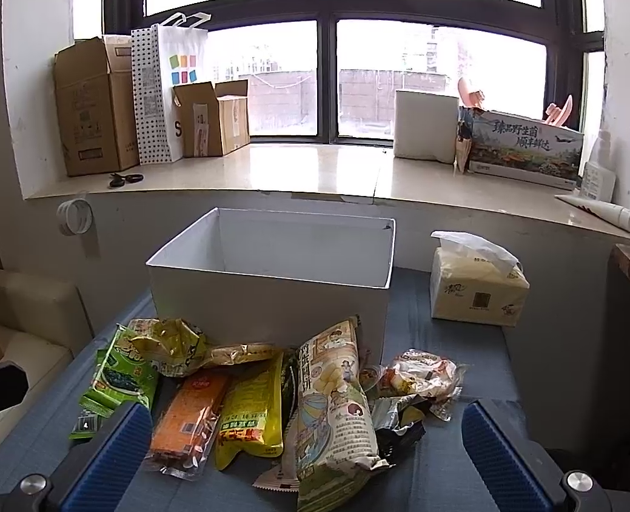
What's the camera's distance to the point at <529, 145>? Use a full sentence. -> The distance between the lens and the point at <529, 145> is 77.8 centimeters.
Say which is nearer to the lens: the point at <395, 313> or the point at <267, 431>. Use a full sentence. -> Looking at the point at <395, 313> and the point at <267, 431>, the camera sits closer to the point at <267, 431>.
Along the viewing direction, how far away is the point at <497, 6>? Use a full sentence. -> The distance from the camera to the point at <497, 6> is 82.8 centimeters.
What's the spatial distance between the point at <76, 395> and the point at <497, 6>? Use a full sentence. -> The direct distance between the point at <76, 395> and the point at <497, 6> works out to 132.6 centimeters.
